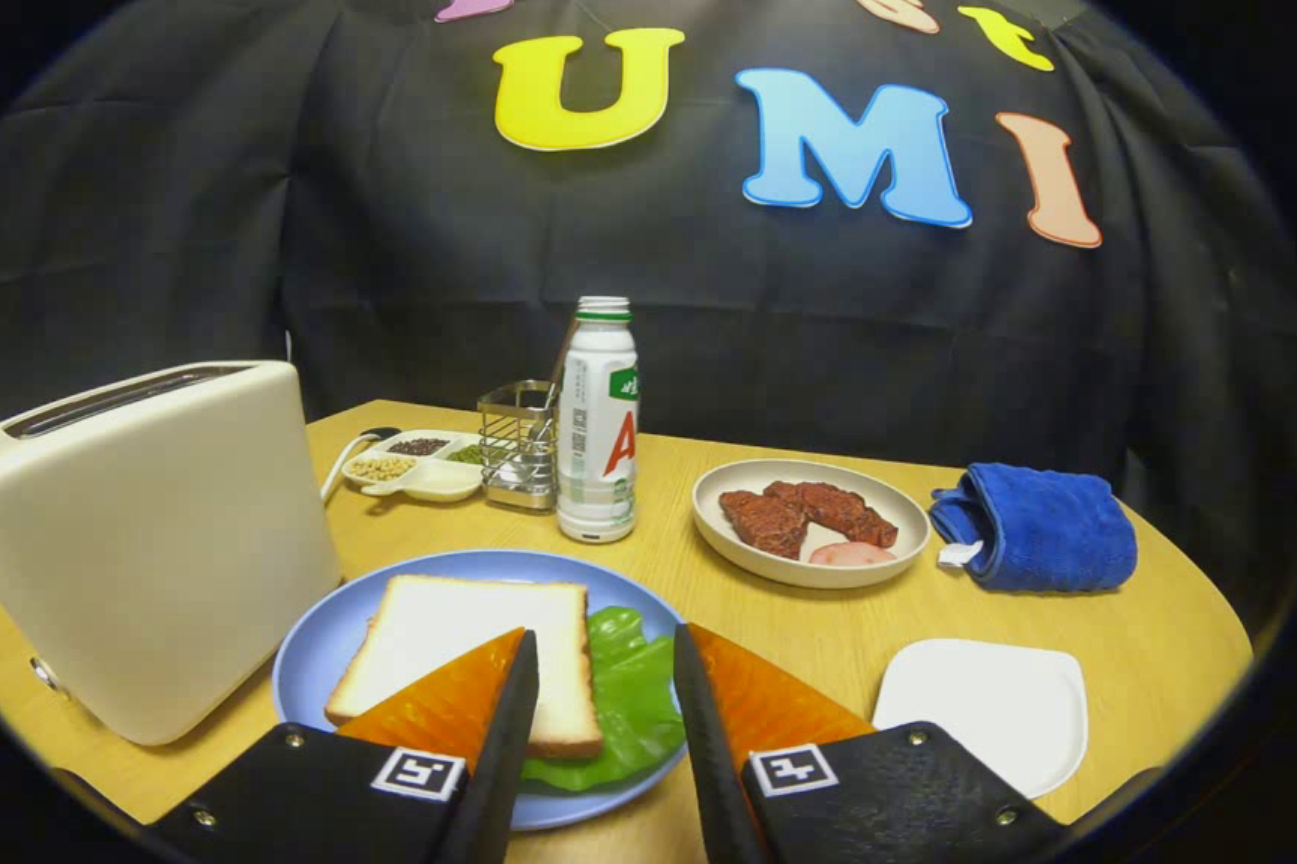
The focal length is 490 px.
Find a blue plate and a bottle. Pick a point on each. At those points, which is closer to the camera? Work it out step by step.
Blue plate: pixel (320, 660), depth ~ 19.8 cm
Bottle: pixel (598, 427), depth ~ 35.6 cm
Comparison: 19.8 < 35.6
Answer: blue plate
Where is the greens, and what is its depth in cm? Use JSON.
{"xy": [633, 699], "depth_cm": 17.8}
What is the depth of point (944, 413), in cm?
61.8
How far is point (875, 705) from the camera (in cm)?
20.3
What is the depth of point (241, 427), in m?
0.189
